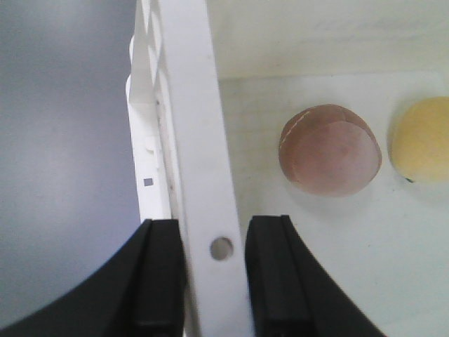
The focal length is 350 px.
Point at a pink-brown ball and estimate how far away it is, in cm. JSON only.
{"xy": [330, 149], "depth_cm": 28.6}
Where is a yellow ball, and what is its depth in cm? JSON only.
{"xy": [422, 137], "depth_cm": 33.2}
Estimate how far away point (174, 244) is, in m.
0.092
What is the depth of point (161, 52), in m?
0.106
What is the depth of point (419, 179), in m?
0.348
